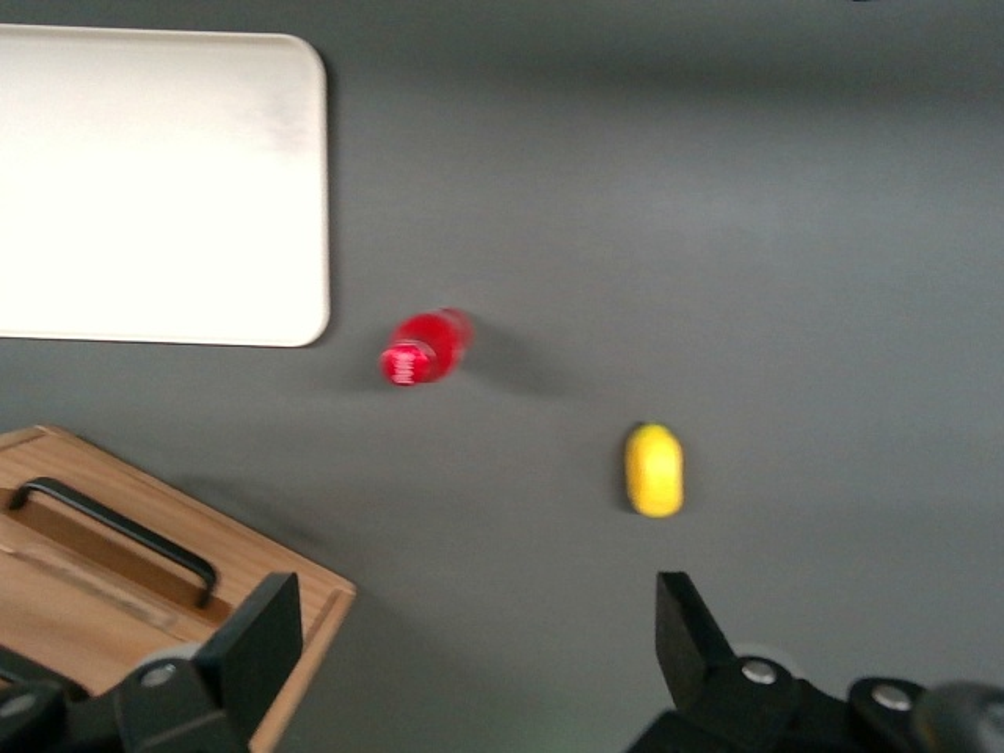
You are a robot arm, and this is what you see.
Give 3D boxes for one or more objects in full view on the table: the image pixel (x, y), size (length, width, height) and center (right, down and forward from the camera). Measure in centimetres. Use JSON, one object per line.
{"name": "red bottle", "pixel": [425, 347], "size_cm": [4.6, 4.1, 18.3], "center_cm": [-5.1, -3.2, 47.0]}
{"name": "yellow capsule-shaped object", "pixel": [653, 457], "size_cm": [7.9, 4.8, 5.2], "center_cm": [13.5, 8.3, 55.4]}

